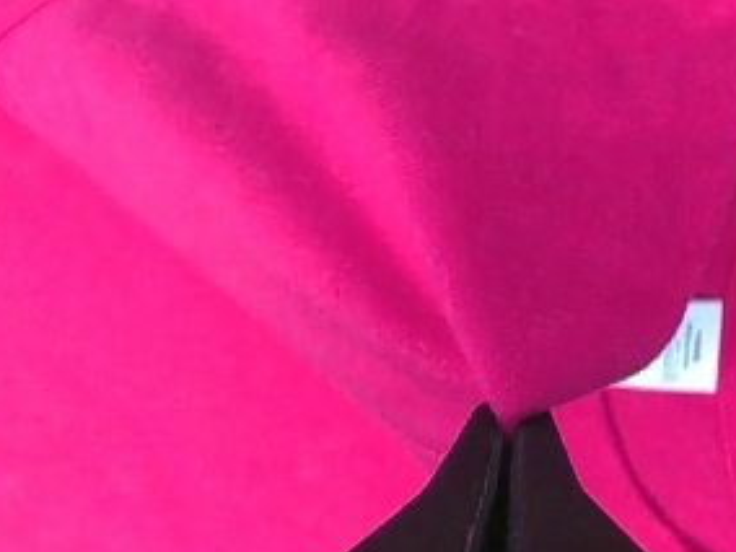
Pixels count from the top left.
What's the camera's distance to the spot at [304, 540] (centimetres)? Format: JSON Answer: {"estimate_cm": 32.7}
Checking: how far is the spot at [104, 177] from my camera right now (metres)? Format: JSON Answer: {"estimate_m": 0.306}
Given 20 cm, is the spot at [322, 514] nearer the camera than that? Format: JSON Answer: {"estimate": false}
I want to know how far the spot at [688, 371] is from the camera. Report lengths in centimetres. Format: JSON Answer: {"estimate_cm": 25.2}
